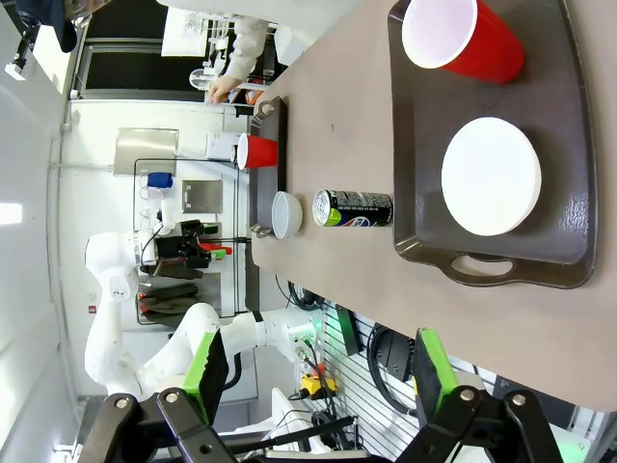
(1) Which is nearer to us in this shot, the surface at 115,95 or the surface at 507,220?
Solution: The surface at 507,220
(2) the surface at 218,165 vs the surface at 458,202, which is further away
Solution: The surface at 218,165
(3) please estimate depth for the surface at 83,386
Report lengths in m.
Solution: About 3.37 m
(4) Figure out whether the surface at 96,95 or the surface at 559,262 is nearer the camera.
Solution: The surface at 559,262
